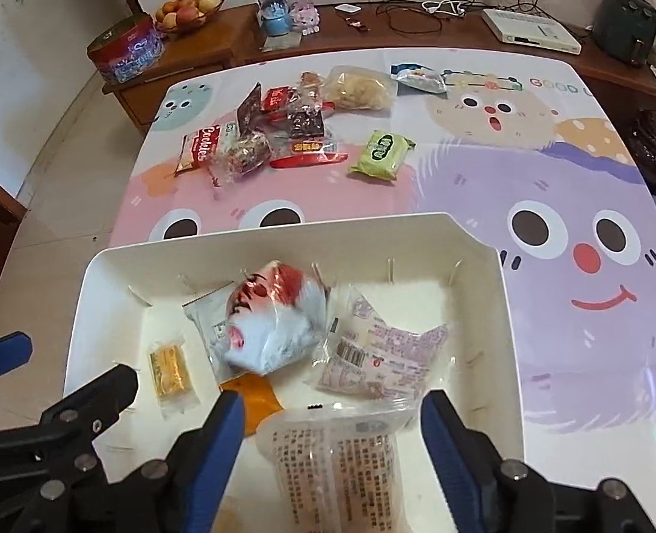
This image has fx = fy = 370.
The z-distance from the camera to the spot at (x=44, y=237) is 54 inches.
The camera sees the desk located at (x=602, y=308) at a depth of 11 inches.
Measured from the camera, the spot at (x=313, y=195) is 14 inches away.
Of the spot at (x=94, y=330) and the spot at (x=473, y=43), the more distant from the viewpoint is the spot at (x=473, y=43).
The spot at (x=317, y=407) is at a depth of 10 inches.
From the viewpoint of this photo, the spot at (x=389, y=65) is 18 inches away.
